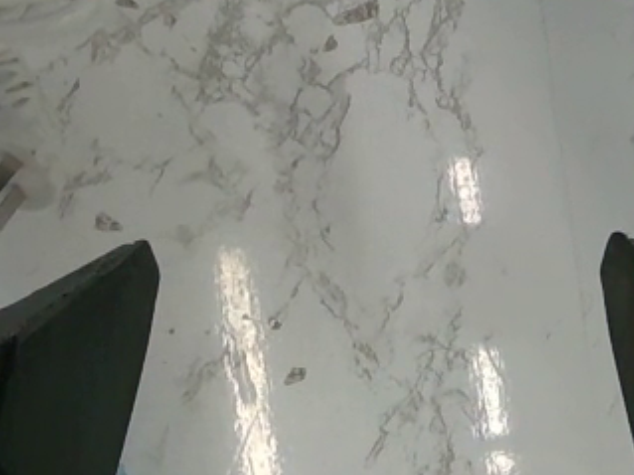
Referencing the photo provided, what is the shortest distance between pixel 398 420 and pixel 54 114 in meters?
0.203

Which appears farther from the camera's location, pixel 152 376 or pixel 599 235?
pixel 599 235

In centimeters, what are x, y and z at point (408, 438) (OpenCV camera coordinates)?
(4.3, 9.4, 37.3)

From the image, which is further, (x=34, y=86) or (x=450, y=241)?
(x=450, y=241)

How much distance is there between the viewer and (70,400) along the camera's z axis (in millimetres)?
115

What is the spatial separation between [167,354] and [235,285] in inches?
1.53

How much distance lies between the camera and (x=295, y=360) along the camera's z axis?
0.350 m

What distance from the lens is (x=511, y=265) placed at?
0.397 meters

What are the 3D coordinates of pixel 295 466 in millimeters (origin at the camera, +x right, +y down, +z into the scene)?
(-9, 99, 351)

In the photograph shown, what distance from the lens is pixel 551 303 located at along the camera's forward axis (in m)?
0.408

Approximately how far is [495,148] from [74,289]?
30.5cm

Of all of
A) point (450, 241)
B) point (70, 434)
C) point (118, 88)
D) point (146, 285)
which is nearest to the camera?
point (70, 434)

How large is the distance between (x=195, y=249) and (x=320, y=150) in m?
0.072

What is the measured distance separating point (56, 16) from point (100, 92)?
46mm

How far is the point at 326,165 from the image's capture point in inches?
13.96

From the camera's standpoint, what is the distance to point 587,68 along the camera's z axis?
0.417 m

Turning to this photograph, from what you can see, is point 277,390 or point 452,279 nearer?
point 277,390

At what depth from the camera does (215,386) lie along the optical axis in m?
0.336

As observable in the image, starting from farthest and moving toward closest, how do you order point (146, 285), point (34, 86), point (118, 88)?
1. point (118, 88)
2. point (34, 86)
3. point (146, 285)

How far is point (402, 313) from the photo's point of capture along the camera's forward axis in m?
0.371

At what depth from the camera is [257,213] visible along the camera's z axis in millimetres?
342

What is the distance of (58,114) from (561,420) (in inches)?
11.40

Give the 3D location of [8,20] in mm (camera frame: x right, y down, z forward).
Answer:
(-105, -75, 270)
